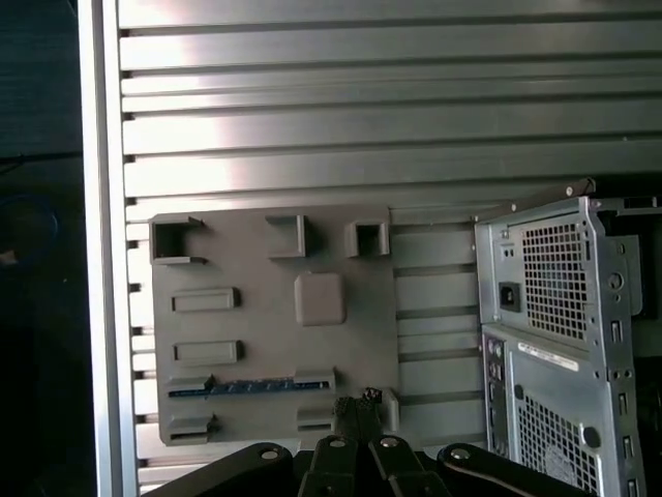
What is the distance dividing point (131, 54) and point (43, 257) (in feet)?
3.450

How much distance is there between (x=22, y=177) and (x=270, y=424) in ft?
4.092

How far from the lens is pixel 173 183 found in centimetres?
37.7

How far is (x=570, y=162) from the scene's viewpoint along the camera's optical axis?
1.279ft

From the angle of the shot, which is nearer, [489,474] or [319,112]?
[489,474]

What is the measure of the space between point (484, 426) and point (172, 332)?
299 mm

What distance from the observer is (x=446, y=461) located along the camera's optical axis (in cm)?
10.5

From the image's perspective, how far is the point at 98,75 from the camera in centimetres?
38.0

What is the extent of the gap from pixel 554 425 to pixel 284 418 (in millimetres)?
217

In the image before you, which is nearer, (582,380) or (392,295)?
(582,380)

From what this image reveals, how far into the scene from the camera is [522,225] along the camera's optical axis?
1.042ft

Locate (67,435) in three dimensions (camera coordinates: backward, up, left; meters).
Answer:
(-1.157, -0.517, 0.748)

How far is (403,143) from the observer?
38.6cm

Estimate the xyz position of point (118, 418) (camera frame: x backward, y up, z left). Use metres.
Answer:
(-0.371, -0.150, 0.193)

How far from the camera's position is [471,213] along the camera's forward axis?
1.263 ft

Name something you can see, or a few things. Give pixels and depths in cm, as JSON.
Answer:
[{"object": "table", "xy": [362, 115], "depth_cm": 38.5}, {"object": "case", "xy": [553, 312], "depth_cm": 28.1}]

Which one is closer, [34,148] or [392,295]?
[392,295]

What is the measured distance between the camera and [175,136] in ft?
1.243
